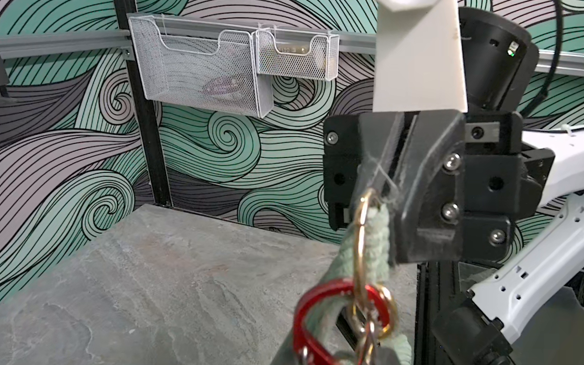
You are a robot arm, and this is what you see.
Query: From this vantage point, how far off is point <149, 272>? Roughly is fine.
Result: 0.69 m.
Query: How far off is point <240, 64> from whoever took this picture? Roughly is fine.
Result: 0.63 m.
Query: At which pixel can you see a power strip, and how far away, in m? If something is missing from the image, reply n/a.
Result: n/a
